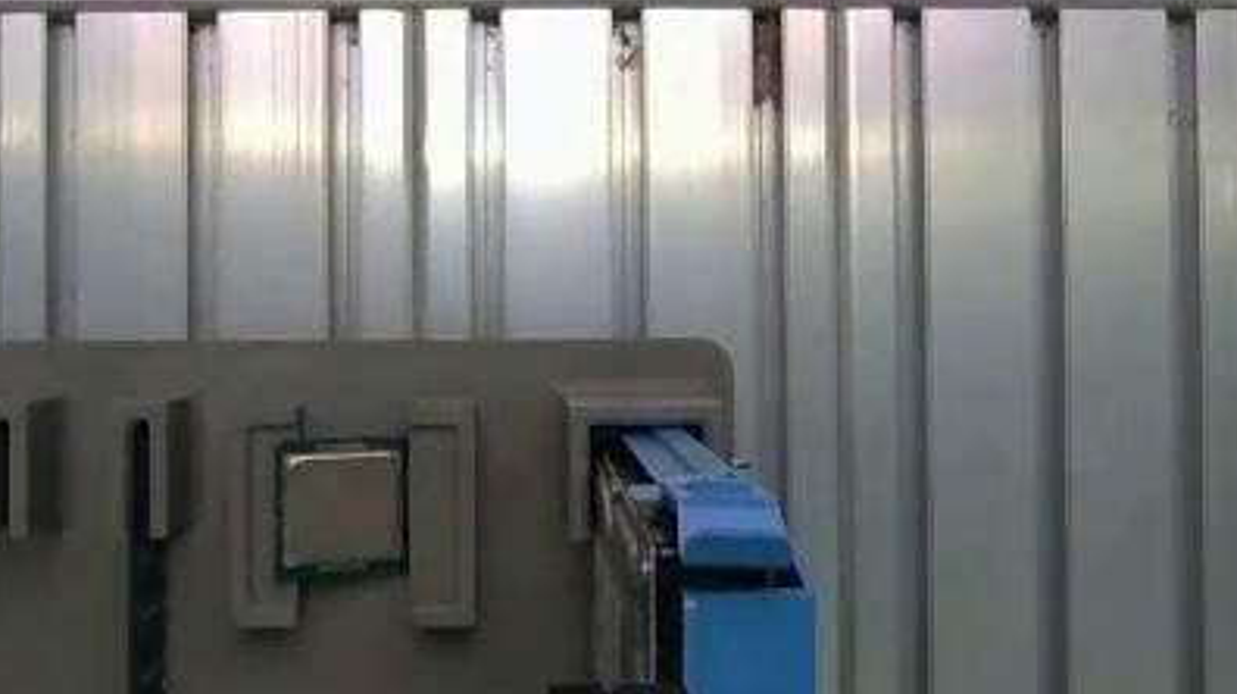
the small square CPU chip width across: 3 centimeters.
distance camera to the small square CPU chip: 33 centimeters.
estimated depth of the disk: 19 centimeters.
d(the small square CPU chip at (342, 507), the disk at (716, 579)): 16 centimeters.
